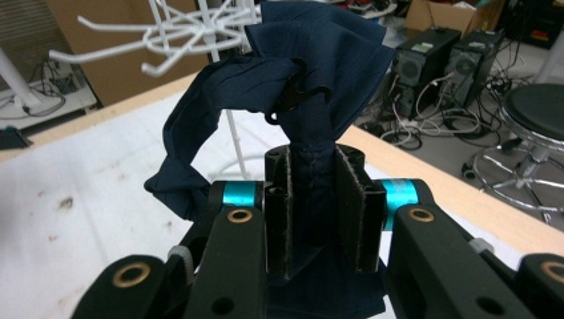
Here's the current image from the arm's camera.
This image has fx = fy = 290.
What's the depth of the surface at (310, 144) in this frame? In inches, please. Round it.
4 in

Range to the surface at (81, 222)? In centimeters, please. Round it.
35 cm

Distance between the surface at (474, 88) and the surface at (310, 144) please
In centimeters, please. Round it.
174 cm

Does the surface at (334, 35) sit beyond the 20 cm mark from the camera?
no

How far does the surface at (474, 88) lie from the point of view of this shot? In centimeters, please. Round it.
148 cm

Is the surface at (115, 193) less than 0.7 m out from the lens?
yes

